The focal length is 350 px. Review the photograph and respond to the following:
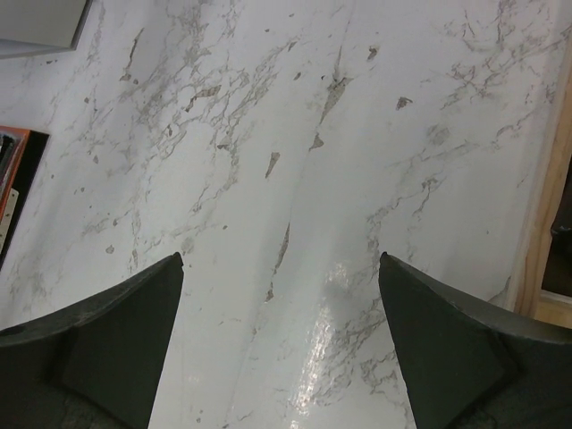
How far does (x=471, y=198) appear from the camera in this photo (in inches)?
7.52

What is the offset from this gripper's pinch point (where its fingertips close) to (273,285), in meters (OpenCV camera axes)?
(-0.006, 0.026, 0.085)

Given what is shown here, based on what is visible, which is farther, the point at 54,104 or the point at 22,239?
the point at 54,104

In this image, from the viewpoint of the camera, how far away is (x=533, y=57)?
193 mm

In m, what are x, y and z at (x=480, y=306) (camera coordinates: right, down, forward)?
(0.051, 0.024, 0.090)

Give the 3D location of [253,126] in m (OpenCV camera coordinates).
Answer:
(-0.024, -0.069, 0.273)

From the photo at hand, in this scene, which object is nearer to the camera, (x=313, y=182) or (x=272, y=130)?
(x=313, y=182)

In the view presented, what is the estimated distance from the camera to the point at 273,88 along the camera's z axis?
10.71 inches

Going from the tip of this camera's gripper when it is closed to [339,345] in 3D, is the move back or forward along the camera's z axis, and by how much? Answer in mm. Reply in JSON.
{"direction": "forward", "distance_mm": 57}

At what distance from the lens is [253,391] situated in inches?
8.80

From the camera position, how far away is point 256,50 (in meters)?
0.290

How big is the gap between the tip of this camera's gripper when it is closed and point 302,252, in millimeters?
82

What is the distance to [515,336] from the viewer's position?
0.065 m

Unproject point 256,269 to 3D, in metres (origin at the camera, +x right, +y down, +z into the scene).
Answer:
(-0.019, 0.037, 0.243)

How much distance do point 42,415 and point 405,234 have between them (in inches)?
7.15

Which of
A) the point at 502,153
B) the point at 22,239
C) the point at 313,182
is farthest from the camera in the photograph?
the point at 22,239

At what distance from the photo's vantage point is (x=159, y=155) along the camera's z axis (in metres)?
0.315

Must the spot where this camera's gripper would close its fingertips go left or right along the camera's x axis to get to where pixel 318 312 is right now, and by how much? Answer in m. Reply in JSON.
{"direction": "right", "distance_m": 0.023}

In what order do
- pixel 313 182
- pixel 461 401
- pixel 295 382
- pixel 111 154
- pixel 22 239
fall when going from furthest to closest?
1. pixel 22 239
2. pixel 111 154
3. pixel 313 182
4. pixel 295 382
5. pixel 461 401

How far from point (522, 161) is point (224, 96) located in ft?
0.723

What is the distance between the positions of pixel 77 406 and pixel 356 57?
9.74 inches

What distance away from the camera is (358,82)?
23.9 centimetres

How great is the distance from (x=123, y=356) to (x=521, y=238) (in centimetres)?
18.3

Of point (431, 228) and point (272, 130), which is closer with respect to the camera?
point (431, 228)

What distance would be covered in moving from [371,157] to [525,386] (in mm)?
176

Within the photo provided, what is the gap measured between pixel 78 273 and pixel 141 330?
0.273m

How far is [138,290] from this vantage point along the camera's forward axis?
0.105 m
